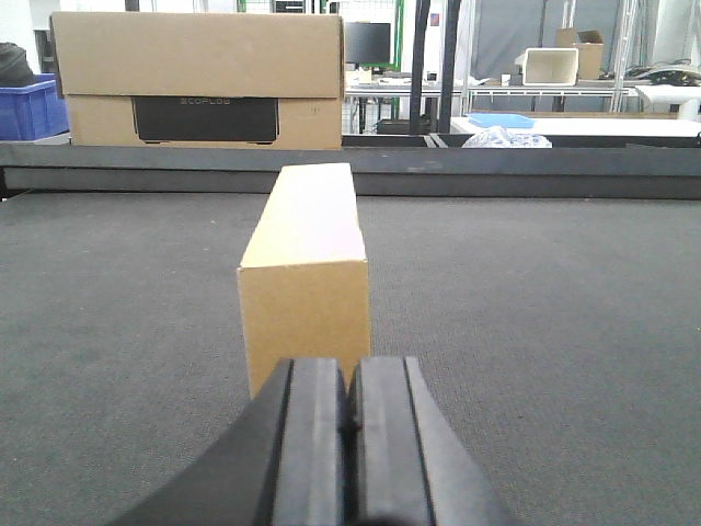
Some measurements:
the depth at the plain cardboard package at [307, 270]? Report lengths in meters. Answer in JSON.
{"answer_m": 0.214}

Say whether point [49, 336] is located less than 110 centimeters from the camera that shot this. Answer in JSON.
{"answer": true}

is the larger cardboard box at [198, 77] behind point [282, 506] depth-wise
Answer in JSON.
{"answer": true}

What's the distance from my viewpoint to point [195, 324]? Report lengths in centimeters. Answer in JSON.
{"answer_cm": 48.6}

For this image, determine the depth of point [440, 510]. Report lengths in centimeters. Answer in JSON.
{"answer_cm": 7.4}

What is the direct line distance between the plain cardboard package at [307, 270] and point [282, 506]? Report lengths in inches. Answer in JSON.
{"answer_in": 5.7}

